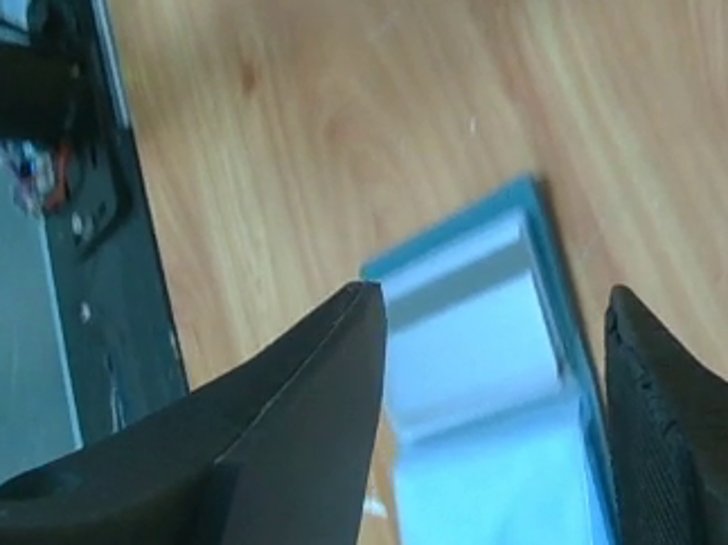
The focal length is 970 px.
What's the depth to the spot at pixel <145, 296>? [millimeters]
560 millimeters.

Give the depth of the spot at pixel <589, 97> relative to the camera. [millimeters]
315 millimeters.

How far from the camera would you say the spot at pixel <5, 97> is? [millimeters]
582 millimeters.

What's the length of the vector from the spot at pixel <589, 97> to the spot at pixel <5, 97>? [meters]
0.386 meters.

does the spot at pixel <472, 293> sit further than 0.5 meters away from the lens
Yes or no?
No.

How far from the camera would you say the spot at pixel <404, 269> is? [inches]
14.7 inches.

